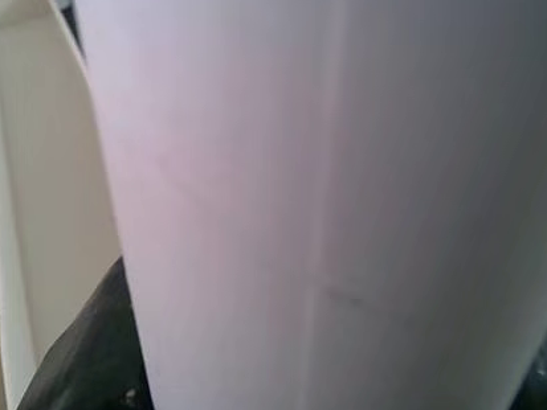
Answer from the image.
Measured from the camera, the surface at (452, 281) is 5.2 cm away.
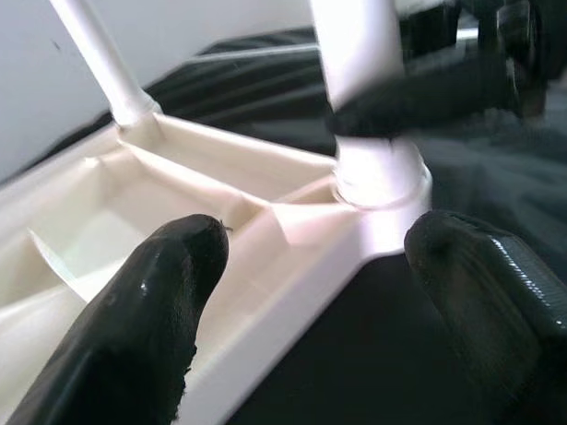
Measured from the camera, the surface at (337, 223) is 19.7 cm away.
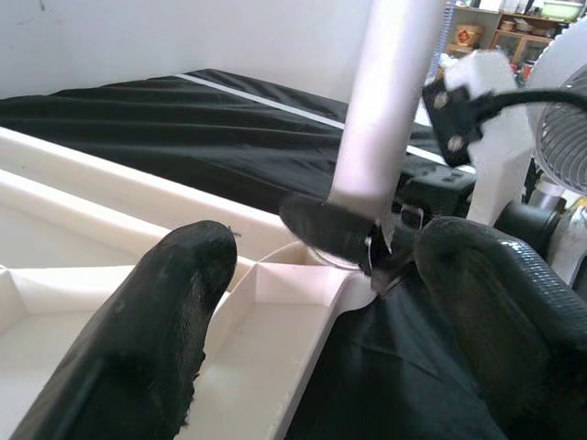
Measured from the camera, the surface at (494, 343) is 6.8 cm away.
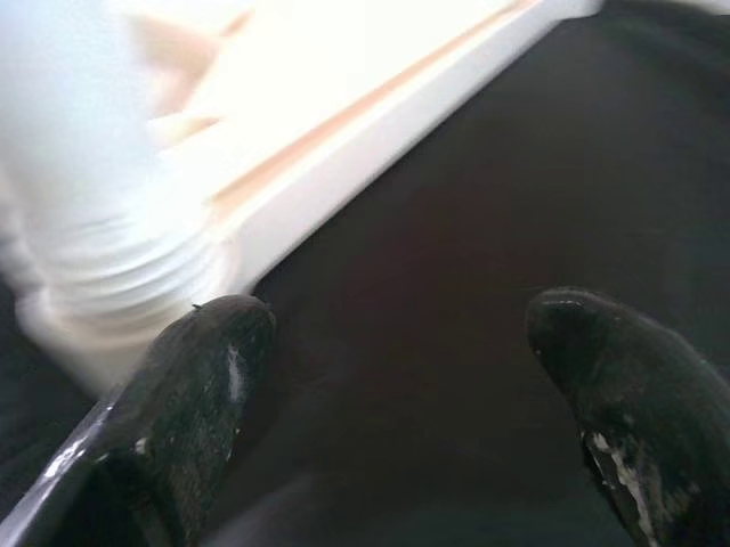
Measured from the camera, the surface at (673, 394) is 6.1 cm away.
